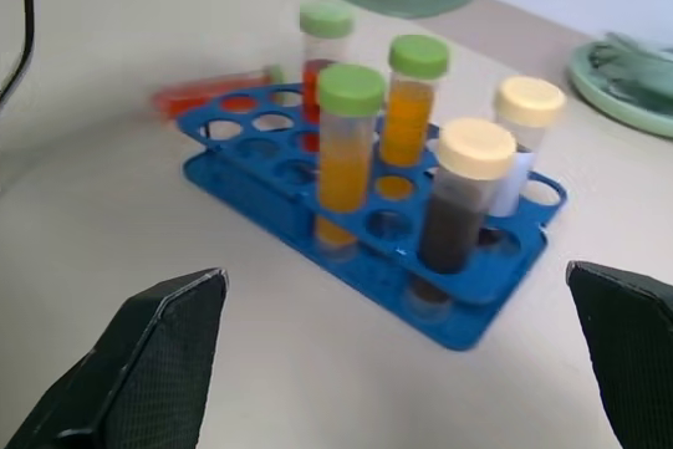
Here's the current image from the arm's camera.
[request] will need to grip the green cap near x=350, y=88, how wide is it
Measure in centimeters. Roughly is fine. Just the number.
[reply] 3
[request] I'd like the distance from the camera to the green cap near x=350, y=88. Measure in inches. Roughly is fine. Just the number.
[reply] 9
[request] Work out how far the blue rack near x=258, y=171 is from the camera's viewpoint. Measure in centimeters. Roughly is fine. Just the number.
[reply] 30
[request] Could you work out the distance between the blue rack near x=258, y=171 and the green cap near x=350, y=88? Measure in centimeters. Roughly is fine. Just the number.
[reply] 9
